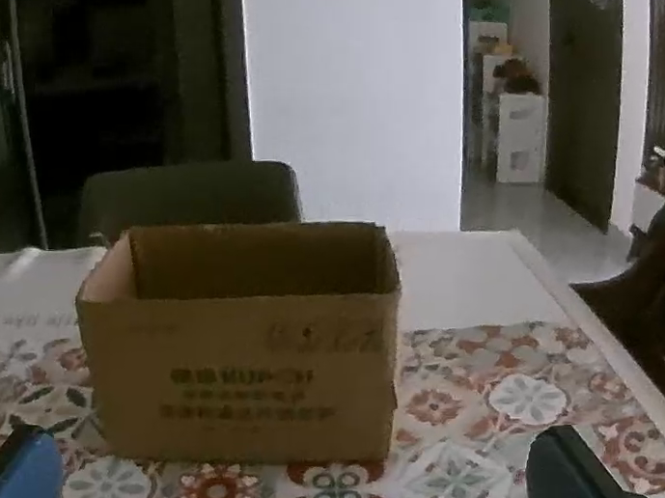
Q1. Is the box at column 229, row 341 narrow enough to fit between the fingers when they open to 42 centimeters? (Y/N)
A1. Y

Q2. Does the box at column 229, row 341 need to be pushed right or left to be horizontally centred in the photo?
A2. right

